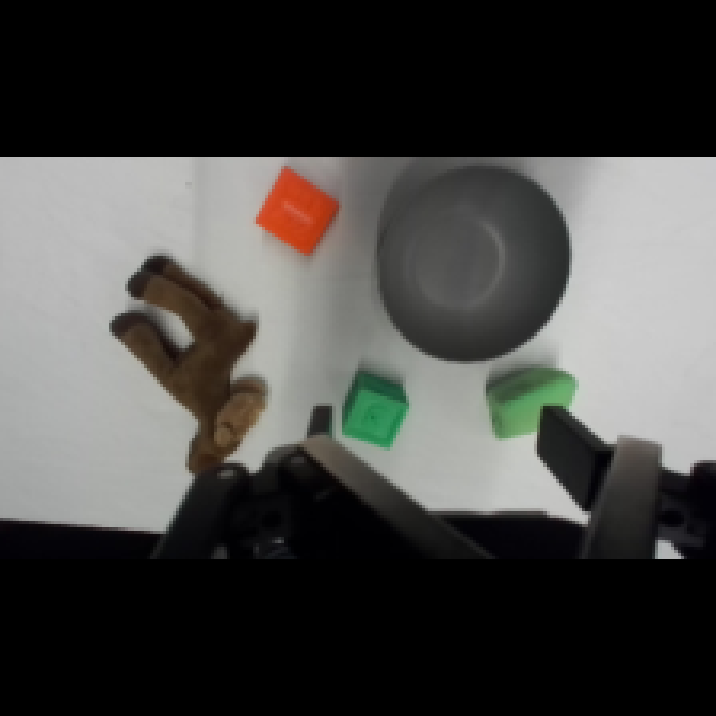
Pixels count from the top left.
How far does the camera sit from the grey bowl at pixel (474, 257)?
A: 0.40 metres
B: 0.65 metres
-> A
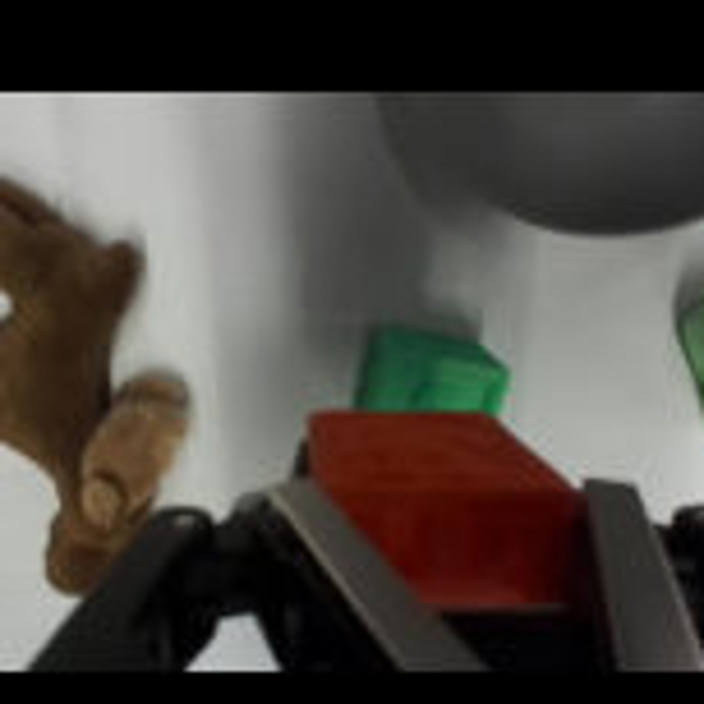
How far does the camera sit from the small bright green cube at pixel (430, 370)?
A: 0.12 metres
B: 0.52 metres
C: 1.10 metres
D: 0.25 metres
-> D
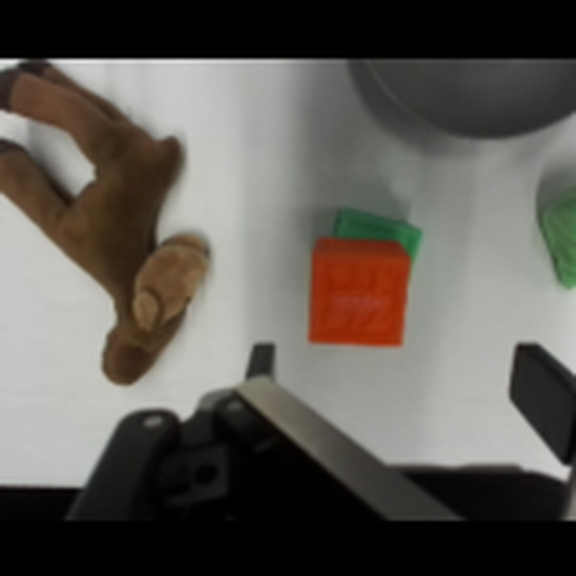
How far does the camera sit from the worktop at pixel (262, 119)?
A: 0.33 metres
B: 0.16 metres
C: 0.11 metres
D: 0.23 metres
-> A
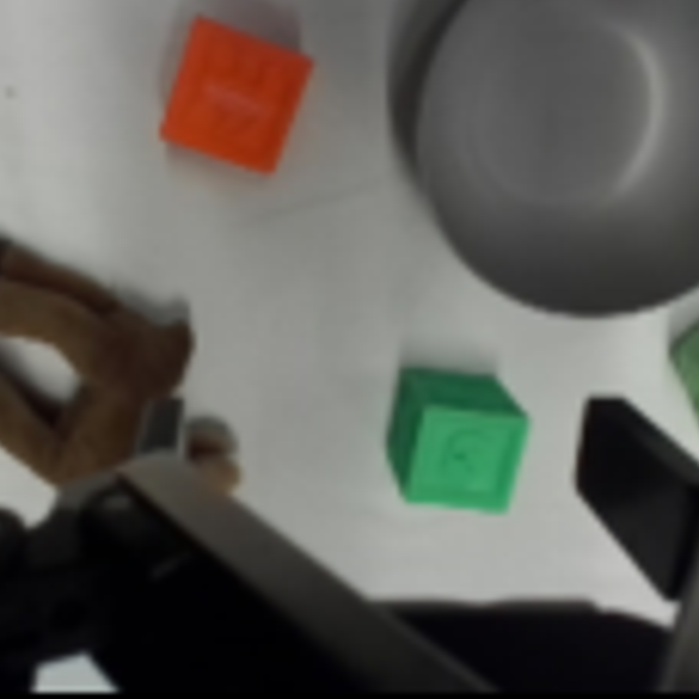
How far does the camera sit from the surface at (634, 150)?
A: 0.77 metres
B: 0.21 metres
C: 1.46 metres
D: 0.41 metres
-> D
